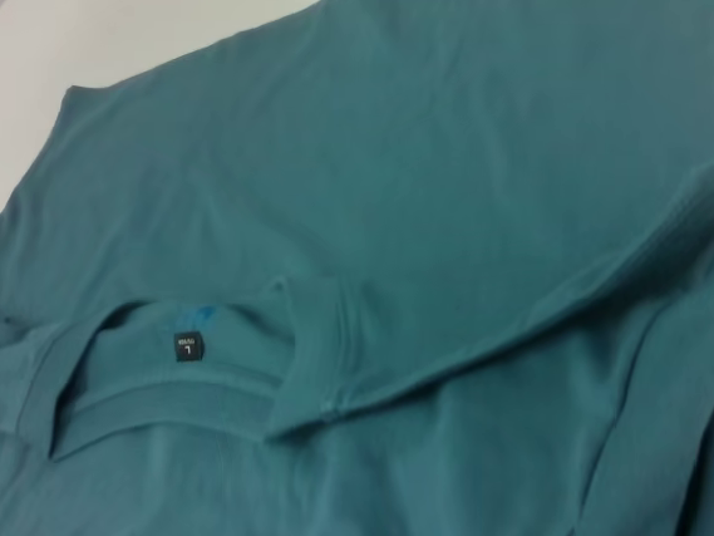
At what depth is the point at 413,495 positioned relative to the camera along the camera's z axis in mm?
271

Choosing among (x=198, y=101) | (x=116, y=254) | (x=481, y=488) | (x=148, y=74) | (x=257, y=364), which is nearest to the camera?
(x=481, y=488)

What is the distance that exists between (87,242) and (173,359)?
0.165 metres

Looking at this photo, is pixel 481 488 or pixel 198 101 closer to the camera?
pixel 481 488

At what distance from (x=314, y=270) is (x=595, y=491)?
184mm

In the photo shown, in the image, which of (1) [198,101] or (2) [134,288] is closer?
(2) [134,288]

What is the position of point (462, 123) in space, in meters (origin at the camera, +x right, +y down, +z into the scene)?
(0.055, -0.075, 0.393)

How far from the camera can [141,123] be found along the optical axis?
591mm

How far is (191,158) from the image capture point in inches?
20.36

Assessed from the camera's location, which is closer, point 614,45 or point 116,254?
point 614,45

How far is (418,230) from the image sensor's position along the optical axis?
0.358m

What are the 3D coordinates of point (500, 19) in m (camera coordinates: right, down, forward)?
(0.082, -0.142, 0.438)

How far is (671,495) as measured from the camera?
8.91 inches

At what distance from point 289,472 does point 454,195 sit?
0.488ft

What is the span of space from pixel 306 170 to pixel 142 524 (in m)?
0.209

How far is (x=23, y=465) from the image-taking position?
398 millimetres

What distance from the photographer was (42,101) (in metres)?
0.735

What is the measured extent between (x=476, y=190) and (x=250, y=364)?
5.29 inches

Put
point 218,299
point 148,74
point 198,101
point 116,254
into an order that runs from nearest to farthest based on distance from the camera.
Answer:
point 218,299 < point 116,254 < point 198,101 < point 148,74

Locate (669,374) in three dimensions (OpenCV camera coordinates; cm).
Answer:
(10.3, 3.5, 24.9)

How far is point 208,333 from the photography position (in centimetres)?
39.0

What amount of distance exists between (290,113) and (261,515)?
273mm

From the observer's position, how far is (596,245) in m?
0.297
